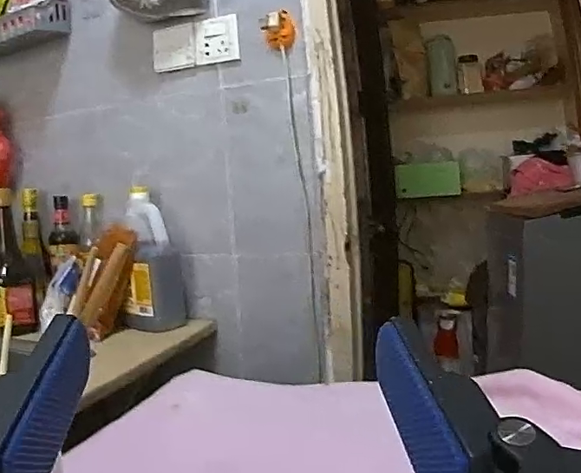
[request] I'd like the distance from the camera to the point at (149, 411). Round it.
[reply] Around 0.55 m.
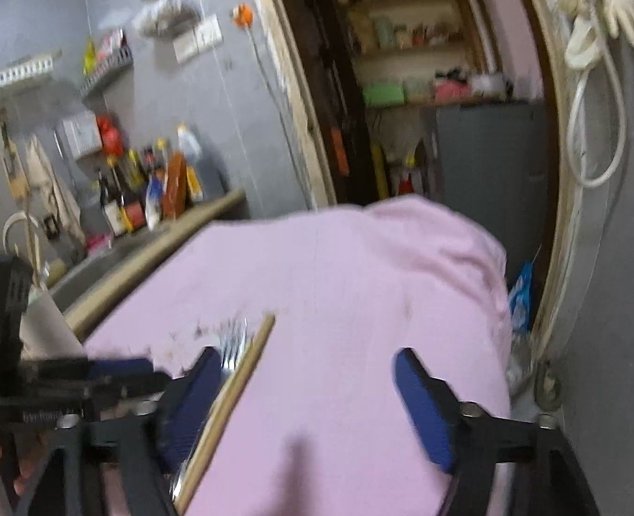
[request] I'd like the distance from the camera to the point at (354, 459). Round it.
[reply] Around 0.13 m.
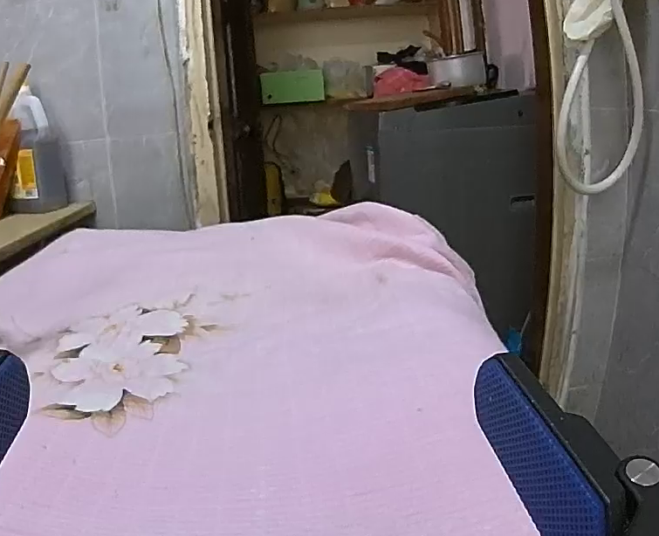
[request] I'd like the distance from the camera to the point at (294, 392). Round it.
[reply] Around 0.32 m.
